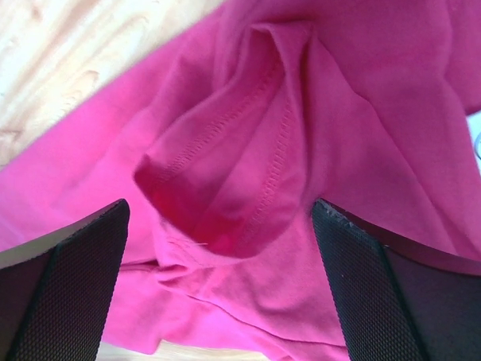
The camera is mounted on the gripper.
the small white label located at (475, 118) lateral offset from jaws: right by 9.3 centimetres
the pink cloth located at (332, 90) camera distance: 12.0 centimetres
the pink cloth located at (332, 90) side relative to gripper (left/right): right
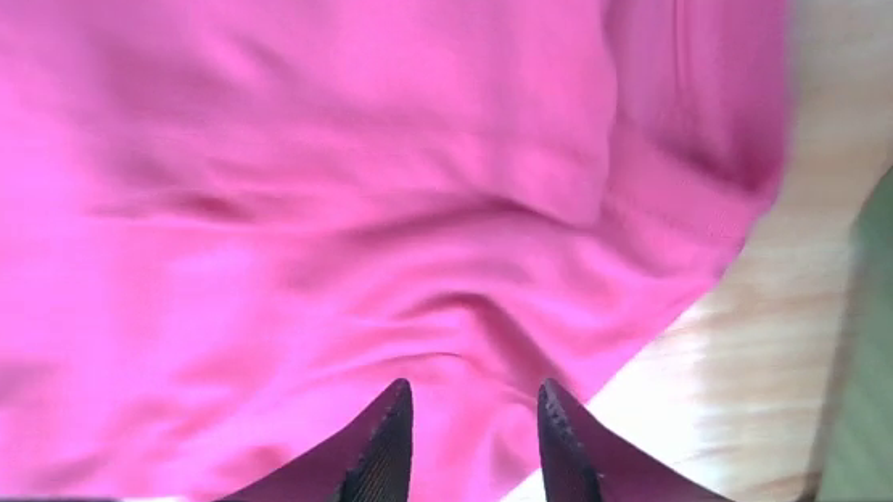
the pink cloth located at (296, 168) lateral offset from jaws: left by 5.7 centimetres
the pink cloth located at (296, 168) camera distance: 19.7 centimetres
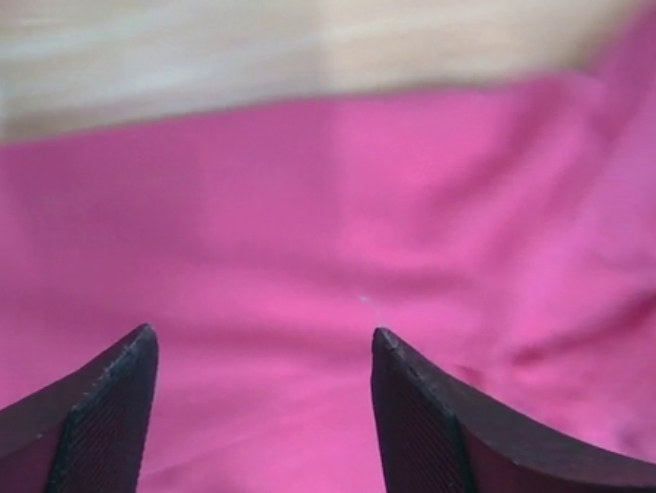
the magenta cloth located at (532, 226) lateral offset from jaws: right by 12.5 centimetres
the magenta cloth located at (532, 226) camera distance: 26.7 centimetres
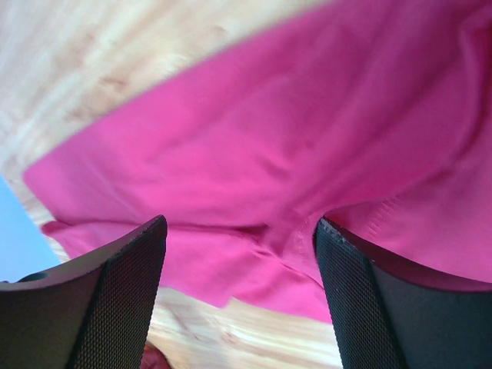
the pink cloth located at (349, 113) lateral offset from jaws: right by 5.2 centimetres
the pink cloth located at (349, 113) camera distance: 14.3 centimetres
